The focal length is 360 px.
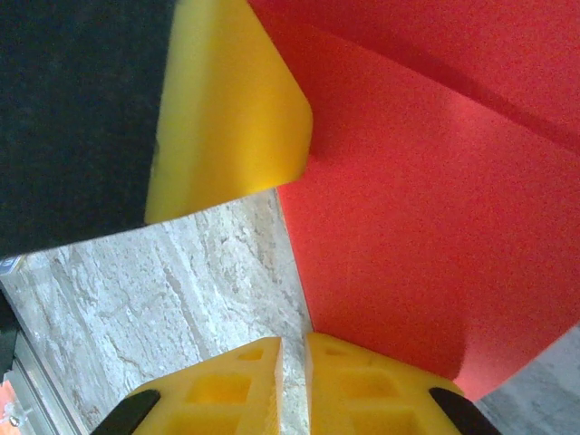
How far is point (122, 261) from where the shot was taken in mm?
144

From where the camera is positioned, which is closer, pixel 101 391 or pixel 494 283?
pixel 494 283

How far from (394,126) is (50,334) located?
0.223 m

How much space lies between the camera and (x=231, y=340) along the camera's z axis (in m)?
0.113

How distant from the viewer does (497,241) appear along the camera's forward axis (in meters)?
0.064

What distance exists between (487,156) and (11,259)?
0.779ft

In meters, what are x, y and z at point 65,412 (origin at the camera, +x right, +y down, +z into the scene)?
(-0.133, 0.115, 0.206)

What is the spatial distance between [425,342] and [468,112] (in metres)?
0.046

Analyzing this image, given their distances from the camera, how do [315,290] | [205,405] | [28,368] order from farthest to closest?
[28,368], [315,290], [205,405]

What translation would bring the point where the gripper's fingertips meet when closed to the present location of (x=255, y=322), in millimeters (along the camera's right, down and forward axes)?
(-12, -4, 13)

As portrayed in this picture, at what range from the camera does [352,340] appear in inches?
3.33

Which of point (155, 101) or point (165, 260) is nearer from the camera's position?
point (155, 101)

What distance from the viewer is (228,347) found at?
0.114 meters

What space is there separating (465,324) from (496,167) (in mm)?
31

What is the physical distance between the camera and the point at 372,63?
0.072m

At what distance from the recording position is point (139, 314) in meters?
0.143

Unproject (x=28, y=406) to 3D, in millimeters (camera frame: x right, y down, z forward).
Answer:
(-181, 130, 242)

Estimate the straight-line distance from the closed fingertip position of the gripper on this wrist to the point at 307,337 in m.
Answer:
0.008

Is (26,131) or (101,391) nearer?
(26,131)

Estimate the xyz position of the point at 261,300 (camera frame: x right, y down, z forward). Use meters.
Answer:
(-0.009, 0.024, 0.103)

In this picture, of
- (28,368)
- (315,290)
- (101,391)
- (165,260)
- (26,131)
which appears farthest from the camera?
(28,368)

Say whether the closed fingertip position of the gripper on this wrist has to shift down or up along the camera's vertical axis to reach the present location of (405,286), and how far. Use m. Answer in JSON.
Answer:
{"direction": "up", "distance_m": 0.021}

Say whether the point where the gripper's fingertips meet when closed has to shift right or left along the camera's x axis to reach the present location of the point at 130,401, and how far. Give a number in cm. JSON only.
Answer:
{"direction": "left", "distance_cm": 2.9}

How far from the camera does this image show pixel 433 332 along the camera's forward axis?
7.3cm

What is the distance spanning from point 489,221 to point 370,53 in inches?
1.59

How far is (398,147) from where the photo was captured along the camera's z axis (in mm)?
71

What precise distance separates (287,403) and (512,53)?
10.0 cm
